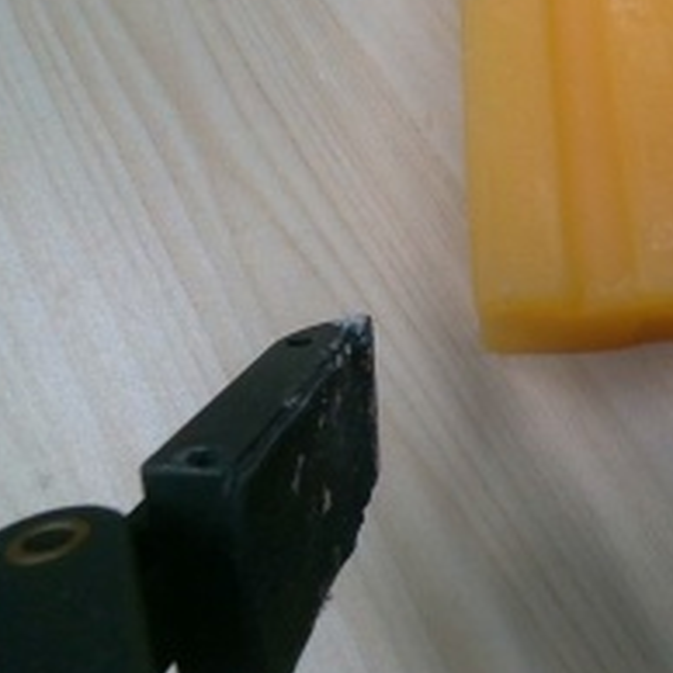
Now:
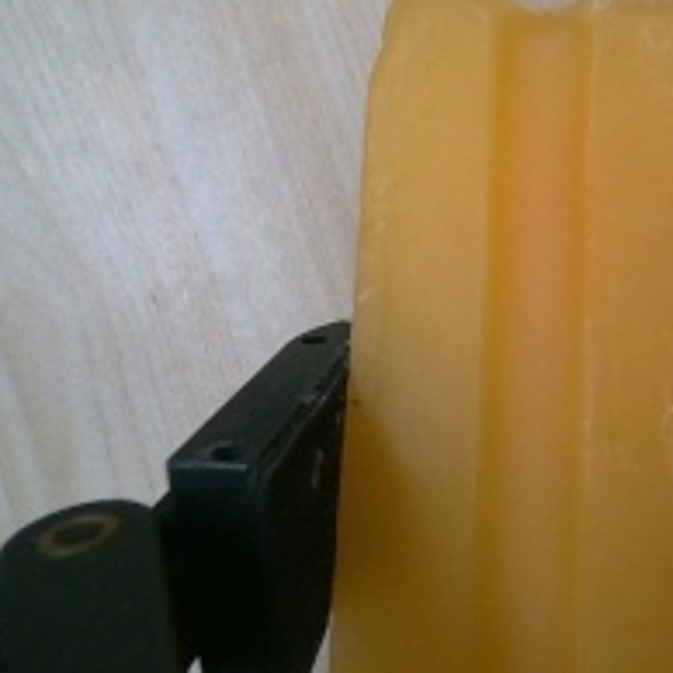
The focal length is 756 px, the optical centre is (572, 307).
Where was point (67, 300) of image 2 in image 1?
out of view
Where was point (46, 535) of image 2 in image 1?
on the gripper
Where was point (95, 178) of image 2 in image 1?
out of view
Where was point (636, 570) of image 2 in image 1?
out of view
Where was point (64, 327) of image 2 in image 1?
out of view
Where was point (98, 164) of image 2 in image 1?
out of view
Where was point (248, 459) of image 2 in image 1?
on the gripper
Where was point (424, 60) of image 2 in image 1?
out of view
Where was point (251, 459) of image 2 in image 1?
on the gripper
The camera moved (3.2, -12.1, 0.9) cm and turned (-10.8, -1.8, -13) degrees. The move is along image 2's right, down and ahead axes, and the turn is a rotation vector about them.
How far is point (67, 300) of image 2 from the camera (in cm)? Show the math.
Same point in image 1: out of view, so can't triangulate
Depth ≈ 14.1 cm
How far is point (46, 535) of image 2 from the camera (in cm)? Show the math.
Same point in image 1: it moves with the camera, so can't triangulate
Depth ≈ 6.2 cm
